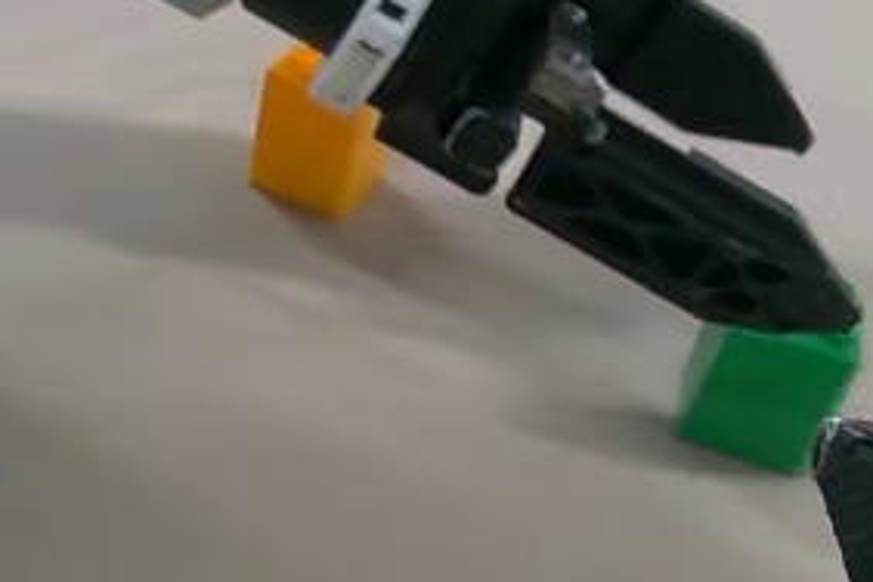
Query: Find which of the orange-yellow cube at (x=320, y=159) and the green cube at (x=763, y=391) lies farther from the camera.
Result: the orange-yellow cube
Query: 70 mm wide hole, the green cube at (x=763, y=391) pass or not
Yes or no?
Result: yes
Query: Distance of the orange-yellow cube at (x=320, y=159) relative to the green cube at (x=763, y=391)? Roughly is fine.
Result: roughly 123 mm
